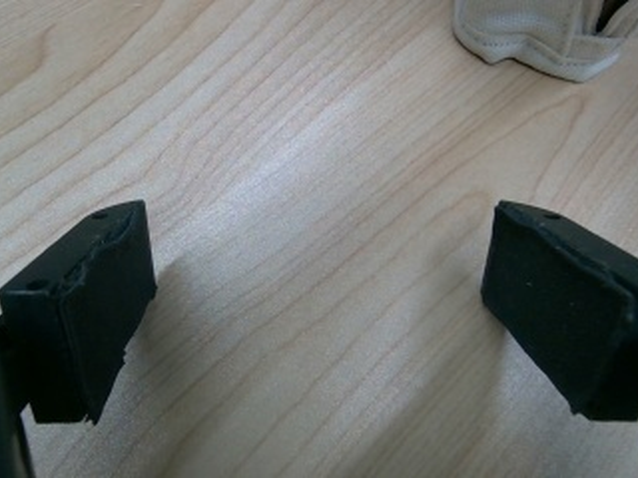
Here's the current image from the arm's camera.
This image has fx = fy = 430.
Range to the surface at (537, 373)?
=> 9.7cm
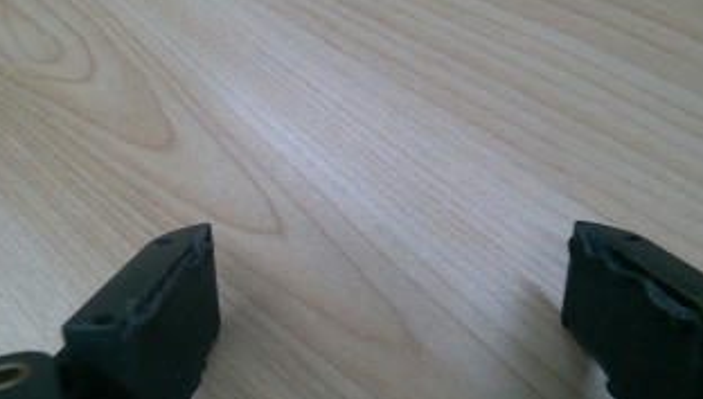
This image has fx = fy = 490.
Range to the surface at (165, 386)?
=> 6.7cm
